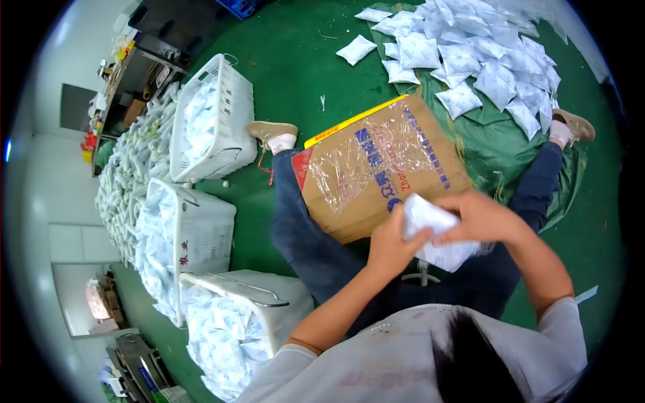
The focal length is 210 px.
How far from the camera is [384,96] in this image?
0.71 m

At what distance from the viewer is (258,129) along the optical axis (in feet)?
2.71

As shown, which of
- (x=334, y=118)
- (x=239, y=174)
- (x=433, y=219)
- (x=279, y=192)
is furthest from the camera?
(x=239, y=174)

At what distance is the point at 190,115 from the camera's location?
82.5 centimetres

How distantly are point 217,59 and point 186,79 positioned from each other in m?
1.37

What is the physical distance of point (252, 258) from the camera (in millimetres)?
901

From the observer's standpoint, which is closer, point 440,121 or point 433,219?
point 433,219

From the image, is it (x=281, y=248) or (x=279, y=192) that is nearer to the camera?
(x=281, y=248)

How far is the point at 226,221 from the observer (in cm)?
93.6

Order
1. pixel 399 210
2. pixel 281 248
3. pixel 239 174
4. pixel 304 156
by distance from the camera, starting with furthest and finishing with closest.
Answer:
pixel 239 174
pixel 304 156
pixel 281 248
pixel 399 210

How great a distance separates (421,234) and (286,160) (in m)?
0.56

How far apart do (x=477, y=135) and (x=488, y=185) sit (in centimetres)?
17.7

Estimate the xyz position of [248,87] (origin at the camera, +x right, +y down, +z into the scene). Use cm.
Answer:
(-39.1, -60.7, 96.8)

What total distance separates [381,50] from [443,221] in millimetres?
808

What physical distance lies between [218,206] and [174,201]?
0.752ft

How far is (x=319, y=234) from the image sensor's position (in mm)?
519

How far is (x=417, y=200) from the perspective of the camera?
0.933 feet

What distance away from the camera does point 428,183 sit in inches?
17.89

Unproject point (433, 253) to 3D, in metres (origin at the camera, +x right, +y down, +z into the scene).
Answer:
(0.189, 0.092, 0.296)

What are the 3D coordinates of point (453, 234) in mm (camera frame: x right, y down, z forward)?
(196, 53, 251)

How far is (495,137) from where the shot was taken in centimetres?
51.3

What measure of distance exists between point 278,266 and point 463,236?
748 mm

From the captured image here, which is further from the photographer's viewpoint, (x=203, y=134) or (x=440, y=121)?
(x=203, y=134)
